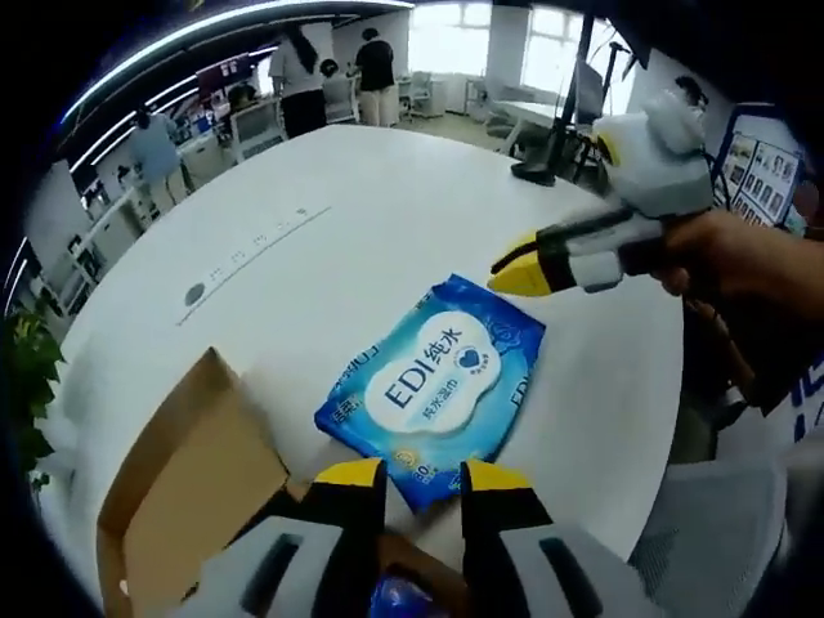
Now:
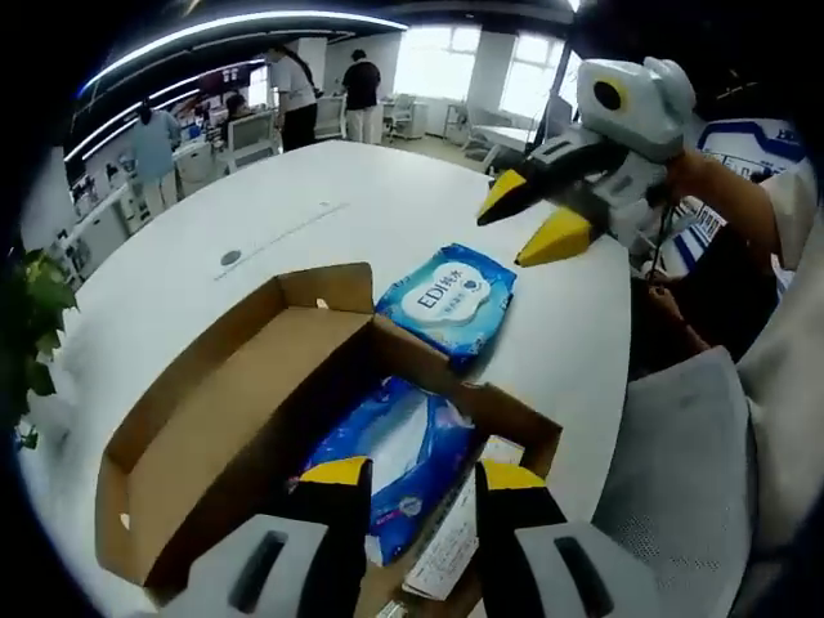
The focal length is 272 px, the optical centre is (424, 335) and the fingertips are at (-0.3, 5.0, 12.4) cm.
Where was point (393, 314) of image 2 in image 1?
[349, 414]
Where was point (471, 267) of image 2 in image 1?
[476, 319]
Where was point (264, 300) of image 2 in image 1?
[204, 380]
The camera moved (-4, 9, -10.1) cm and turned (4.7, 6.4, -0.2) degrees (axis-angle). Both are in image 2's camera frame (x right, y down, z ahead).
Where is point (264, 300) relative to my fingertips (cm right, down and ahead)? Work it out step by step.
In image 1: (204, 380)
Lens distortion: too large to triangulate
Depth by eye ≈ 25.7 cm
Right of the camera ≈ -17.4 cm
Down from the camera ≈ -3.8 cm
Offset = (right, down, depth) - fingertips = (-17.4, -3.8, 25.7) - (-0.3, 5.0, 12.4) = (-17.1, -8.8, 13.3) cm
If I closed now, would that point be between the fingertips? no
